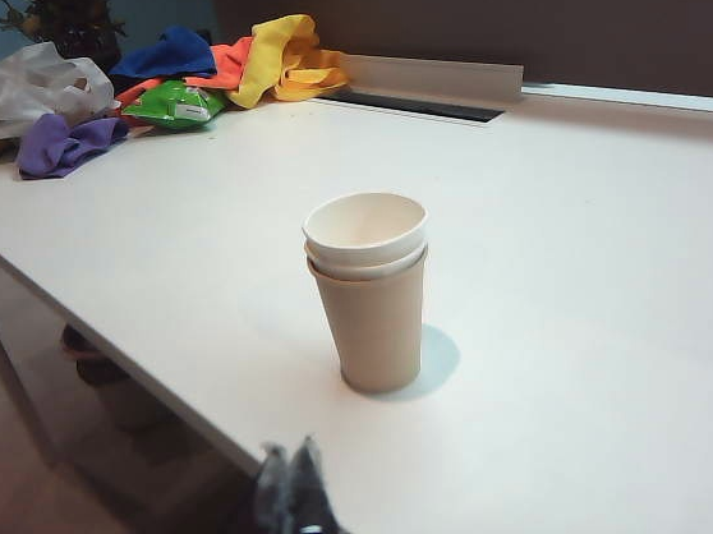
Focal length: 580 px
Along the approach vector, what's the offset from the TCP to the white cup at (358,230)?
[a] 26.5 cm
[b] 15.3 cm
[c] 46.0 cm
a
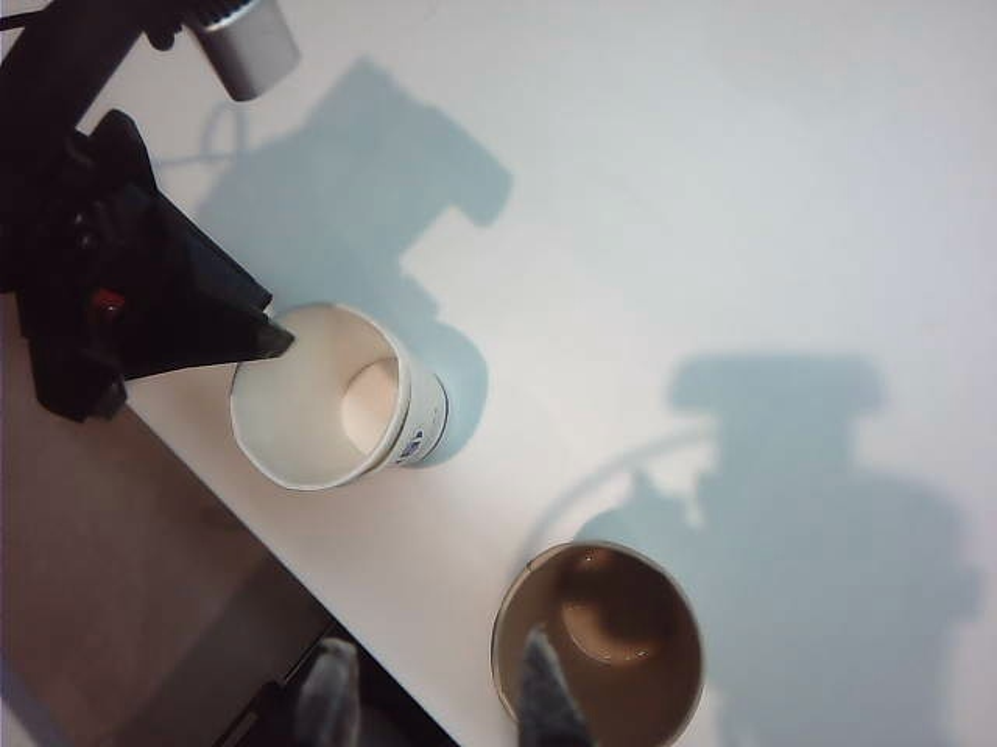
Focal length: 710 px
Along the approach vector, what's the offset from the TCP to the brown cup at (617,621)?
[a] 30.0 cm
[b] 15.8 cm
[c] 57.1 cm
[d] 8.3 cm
b
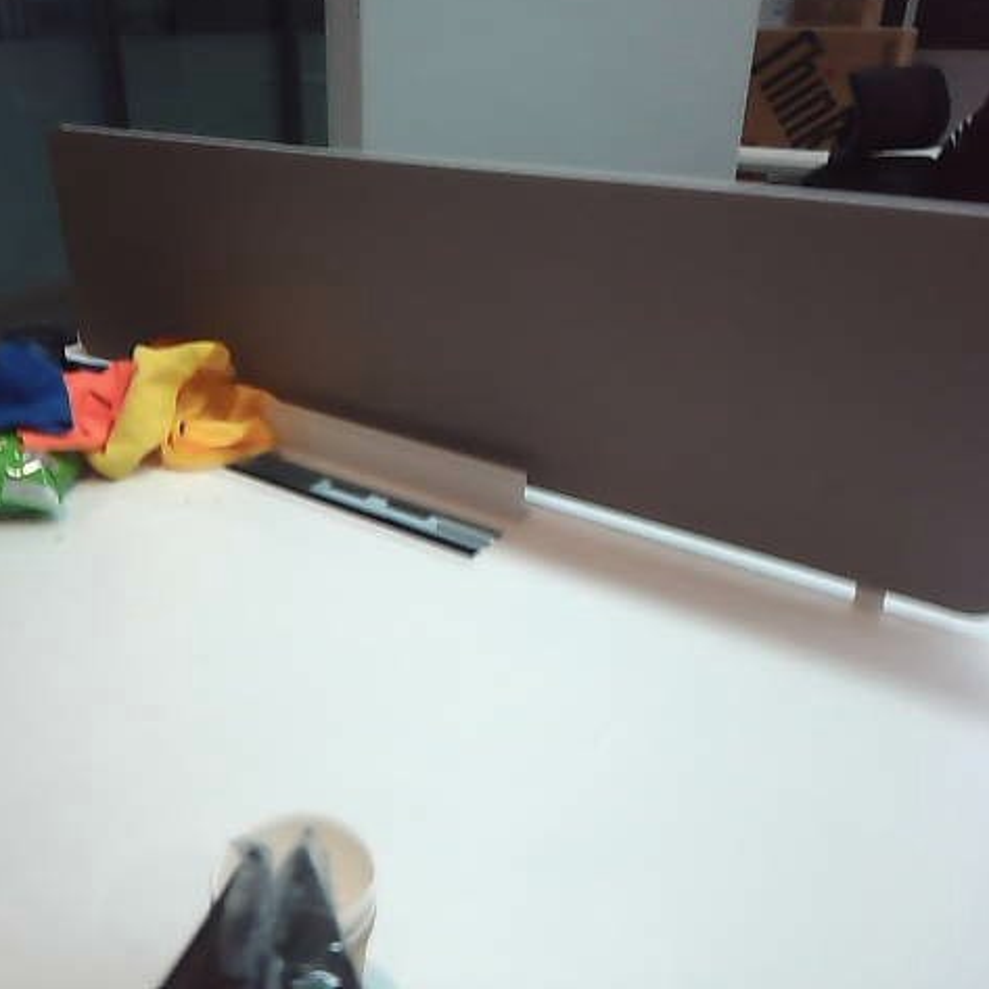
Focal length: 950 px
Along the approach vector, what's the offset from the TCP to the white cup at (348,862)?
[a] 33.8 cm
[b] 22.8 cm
b
